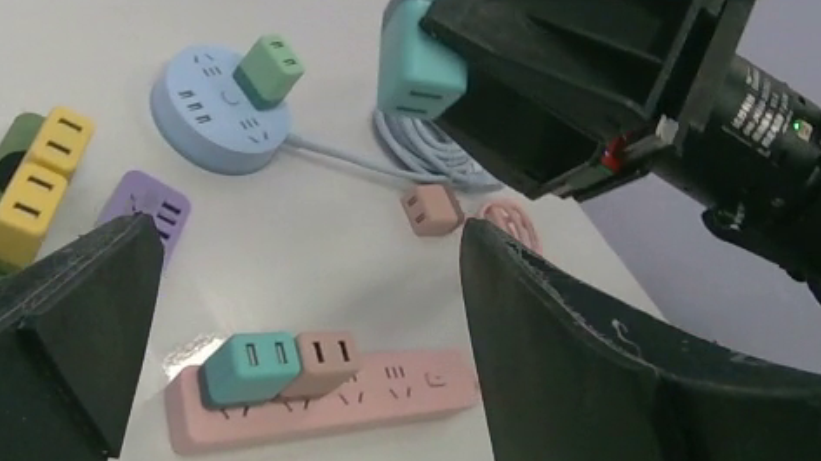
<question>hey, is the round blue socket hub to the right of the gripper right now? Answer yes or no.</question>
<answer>No</answer>
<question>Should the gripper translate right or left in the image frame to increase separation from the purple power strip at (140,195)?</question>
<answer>Right</answer>
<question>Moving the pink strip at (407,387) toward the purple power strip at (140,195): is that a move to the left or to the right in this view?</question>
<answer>Left</answer>
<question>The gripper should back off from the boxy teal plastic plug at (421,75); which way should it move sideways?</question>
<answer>Left</answer>
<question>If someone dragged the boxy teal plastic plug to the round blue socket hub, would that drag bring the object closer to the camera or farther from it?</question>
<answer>Farther</answer>
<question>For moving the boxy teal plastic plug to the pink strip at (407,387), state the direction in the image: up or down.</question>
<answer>Down</answer>
